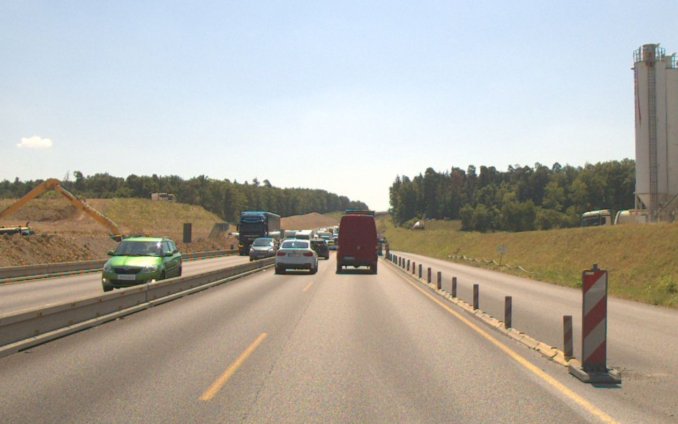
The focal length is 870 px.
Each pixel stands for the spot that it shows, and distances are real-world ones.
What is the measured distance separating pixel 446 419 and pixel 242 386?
254 centimetres

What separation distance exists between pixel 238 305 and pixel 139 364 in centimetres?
928

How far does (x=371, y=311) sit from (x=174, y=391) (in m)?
10.3

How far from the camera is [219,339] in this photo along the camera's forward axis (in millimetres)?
13526

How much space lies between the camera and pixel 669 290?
92.9 ft

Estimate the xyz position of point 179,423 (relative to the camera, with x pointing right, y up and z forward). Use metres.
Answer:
(-1.33, -1.69, 7.25)

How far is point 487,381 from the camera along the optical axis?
9.48 m

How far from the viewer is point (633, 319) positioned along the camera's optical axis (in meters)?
17.4

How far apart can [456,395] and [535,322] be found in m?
8.31

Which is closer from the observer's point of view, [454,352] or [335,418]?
[335,418]

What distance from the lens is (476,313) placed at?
726 inches

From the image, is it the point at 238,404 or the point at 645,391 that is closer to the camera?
the point at 238,404

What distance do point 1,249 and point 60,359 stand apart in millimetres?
35902

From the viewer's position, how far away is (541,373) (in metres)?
10.1

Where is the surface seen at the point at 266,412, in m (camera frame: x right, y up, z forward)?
(-0.65, -1.71, 7.73)

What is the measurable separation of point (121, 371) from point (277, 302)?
1144cm

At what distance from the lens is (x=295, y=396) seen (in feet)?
28.3

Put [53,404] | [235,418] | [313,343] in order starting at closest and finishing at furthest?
[235,418] < [53,404] < [313,343]

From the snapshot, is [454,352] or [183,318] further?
[183,318]

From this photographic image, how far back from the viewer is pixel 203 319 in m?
16.6

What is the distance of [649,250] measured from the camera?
122ft

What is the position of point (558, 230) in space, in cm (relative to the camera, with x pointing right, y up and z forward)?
(1540, -123, 6012)

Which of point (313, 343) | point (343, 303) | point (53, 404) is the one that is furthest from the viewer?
point (343, 303)
